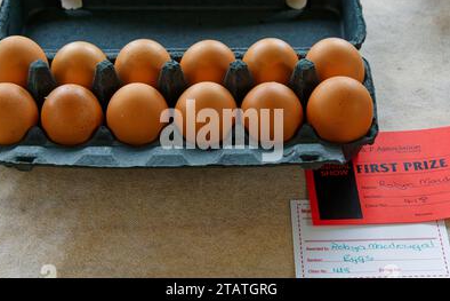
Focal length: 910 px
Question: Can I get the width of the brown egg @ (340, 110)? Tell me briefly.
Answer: About 44 mm, judging by the image.

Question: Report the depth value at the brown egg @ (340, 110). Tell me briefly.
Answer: The camera is 596 mm from the brown egg @ (340, 110).

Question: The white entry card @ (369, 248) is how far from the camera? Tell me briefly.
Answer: I'd say 617 mm.

